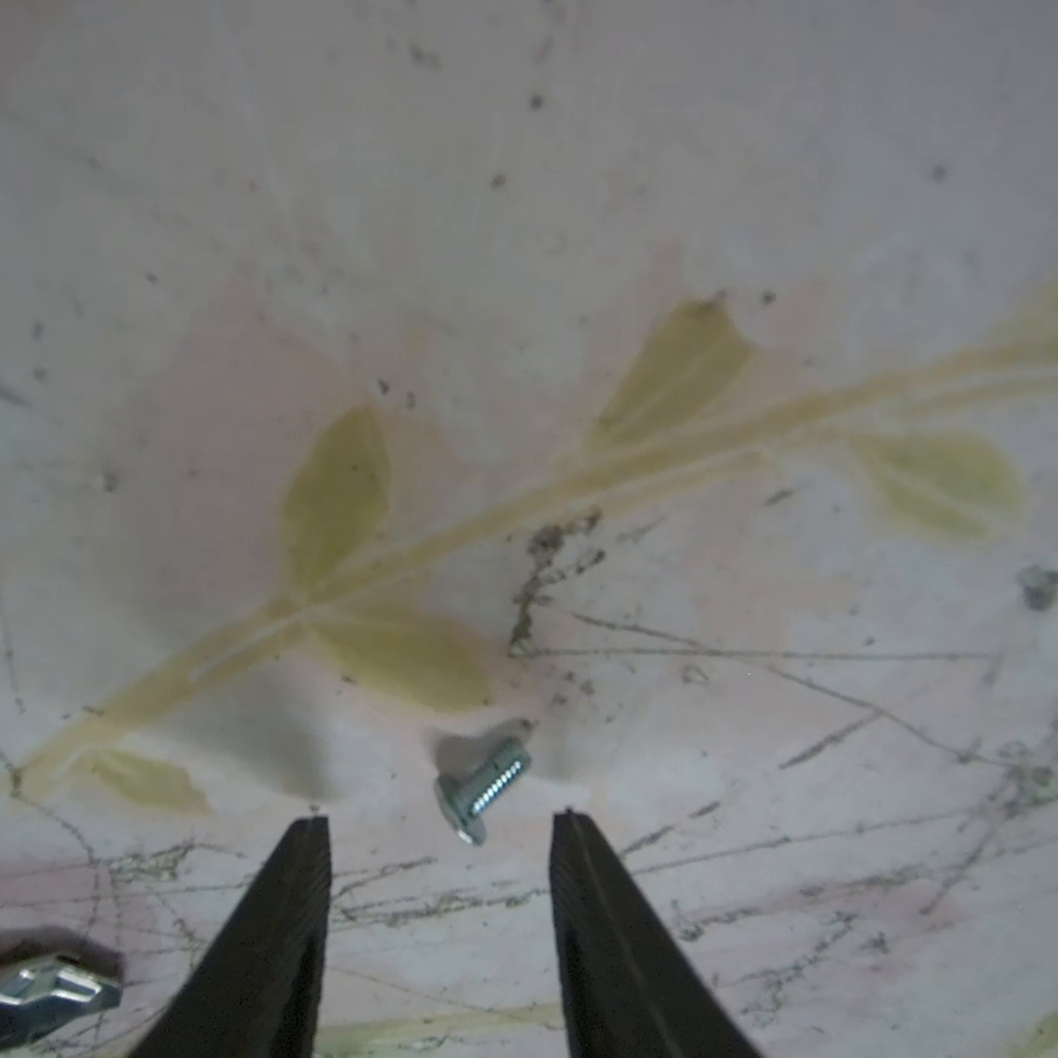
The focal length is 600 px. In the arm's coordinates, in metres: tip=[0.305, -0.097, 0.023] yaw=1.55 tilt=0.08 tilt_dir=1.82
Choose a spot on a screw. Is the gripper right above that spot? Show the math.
Screw: pixel (465, 795)
Going straight down, the gripper lands at: (437, 802)
Gap right in the image ≈ 0.004 m
Gap up in the image ≈ 0.002 m
Image right, in the arm's axes = (cos(yaw), sin(yaw)) = (cos(1.55), sin(1.55)) = (0.021, 1.000)
Image up, in the arm's axes = (-sin(yaw), cos(yaw)) = (-1.000, 0.021)
Move = gap right · image right + gap up · image up = 0.004 · (0.021, 1.000) + 0.002 · (-1.000, 0.021) = (-0.002, 0.004) m
Target = tip + move = (0.305, -0.097) + (-0.002, 0.004) = (0.303, -0.093) m
Distance to move = √((-0.002)² + 0.004²) = 0.004 m
Lined up (within 0.02 m)? 0.004 < 0.02, so yes
